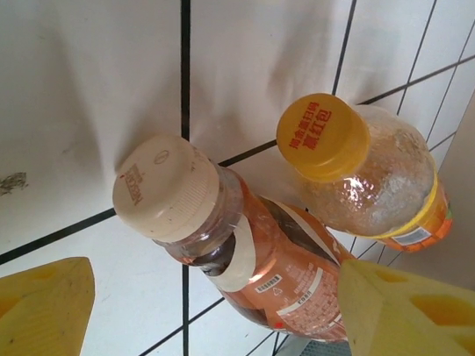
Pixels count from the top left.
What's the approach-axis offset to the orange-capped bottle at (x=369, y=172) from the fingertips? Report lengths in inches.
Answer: 2.1
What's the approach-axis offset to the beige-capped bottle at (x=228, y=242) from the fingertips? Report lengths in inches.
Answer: 0.8
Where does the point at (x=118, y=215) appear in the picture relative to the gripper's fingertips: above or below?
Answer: above
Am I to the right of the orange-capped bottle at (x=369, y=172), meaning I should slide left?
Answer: no
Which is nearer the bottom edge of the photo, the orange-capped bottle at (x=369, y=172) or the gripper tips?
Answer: the gripper tips
